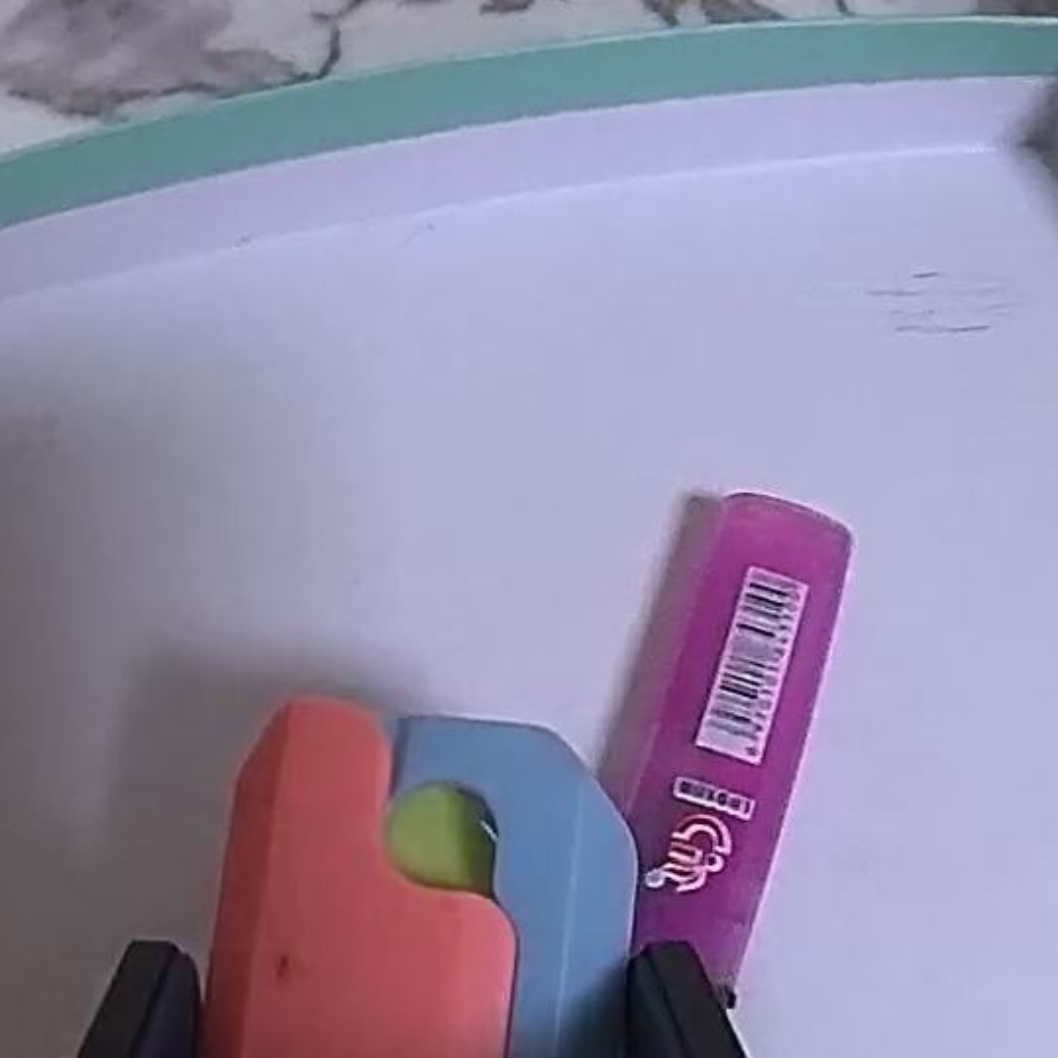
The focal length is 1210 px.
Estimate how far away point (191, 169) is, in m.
0.186
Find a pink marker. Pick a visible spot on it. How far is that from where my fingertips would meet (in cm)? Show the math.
Where the fingertips would meet: pixel (406, 990), depth ≈ 12.9 cm
Pink marker: pixel (727, 740), depth ≈ 14.4 cm
Forward = object depth − fingertip depth = 14.4 − 12.9 = 1.5 cm
Right of the fingertips ≈ 3.9 cm
Down from the fingertips ≈ -2.6 cm
Total distance = √(forward² + right² + down²) = √(1.5² + 3.9² + (-2.6)²) = 4.9 cm
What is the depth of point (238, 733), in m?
0.164
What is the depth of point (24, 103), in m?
0.226
